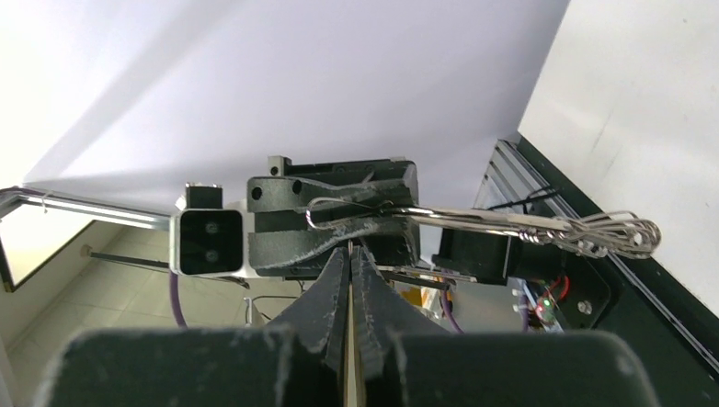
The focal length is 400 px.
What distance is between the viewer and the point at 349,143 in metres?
0.746

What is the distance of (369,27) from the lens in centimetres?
63.6

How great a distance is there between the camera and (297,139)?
0.742 metres

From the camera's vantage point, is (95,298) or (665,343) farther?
(95,298)

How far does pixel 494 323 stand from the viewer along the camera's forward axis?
0.612m

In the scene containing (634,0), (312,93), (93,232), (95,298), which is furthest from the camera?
(93,232)

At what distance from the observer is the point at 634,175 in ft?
1.258

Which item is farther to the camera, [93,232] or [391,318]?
[93,232]

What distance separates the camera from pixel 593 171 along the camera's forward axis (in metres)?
0.445

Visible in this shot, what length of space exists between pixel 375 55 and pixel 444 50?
0.113 metres

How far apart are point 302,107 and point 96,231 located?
342.4 cm

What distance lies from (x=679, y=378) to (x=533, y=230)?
0.251 m

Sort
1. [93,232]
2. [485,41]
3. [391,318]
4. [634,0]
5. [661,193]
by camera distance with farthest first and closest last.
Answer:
[93,232], [485,41], [634,0], [661,193], [391,318]

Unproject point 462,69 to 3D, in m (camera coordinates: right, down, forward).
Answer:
(0.172, -0.225, 0.667)

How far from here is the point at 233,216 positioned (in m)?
0.260

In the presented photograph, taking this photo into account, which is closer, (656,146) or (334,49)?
(656,146)

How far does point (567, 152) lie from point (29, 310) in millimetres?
3425

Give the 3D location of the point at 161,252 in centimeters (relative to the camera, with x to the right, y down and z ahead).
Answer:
(-172.6, 42.5, 341.8)

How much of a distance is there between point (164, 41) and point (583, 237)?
0.706 meters

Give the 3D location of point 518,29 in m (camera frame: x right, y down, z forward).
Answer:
(0.252, -0.276, 0.630)

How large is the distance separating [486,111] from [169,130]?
1.918 ft

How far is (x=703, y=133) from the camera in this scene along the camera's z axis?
0.319m

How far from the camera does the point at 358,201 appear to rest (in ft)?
0.535
